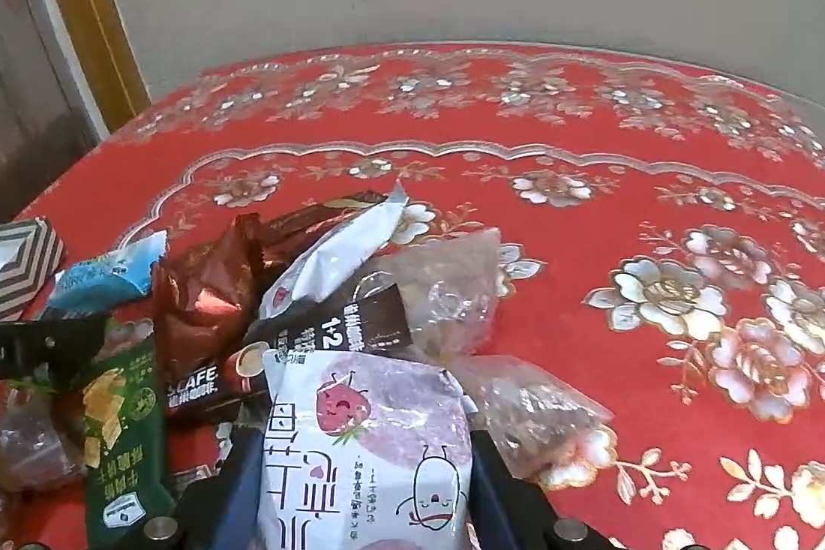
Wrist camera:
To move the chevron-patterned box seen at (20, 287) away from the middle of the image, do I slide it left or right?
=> Left
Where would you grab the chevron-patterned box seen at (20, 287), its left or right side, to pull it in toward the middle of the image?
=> Right
